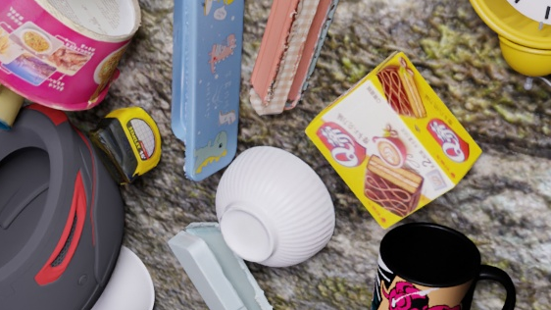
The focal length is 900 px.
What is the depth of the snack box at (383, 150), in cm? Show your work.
Endpoints: (349, 88), (438, 198)
Actual span: about 11.0 cm
Span in the image = sqrt((438 - 349)^2 + (198 - 88)^2) = 141 px
Distance from the camera = focal length * actual span / span in the image = 900 * 11.0 / 141 = 70.2 cm
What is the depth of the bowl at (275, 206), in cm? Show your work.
Endpoints: (275, 147), (275, 267)
Actual span: about 11.0 cm
Span in the image = 267 - 147 = 120 px
Distance from the camera = focal length * actual span / span in the image = 900 * 11.0 / 120 = 82.5 cm
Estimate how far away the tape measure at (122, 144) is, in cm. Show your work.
Endpoints: (110, 111), (150, 170)
Actual span: about 6.9 cm
Span in the image = sqrt((150 - 110)^2 + (170 - 111)^2) = 71 px
Distance from the camera = focal length * actual span / span in the image = 900 * 6.9 / 71 = 87.5 cm
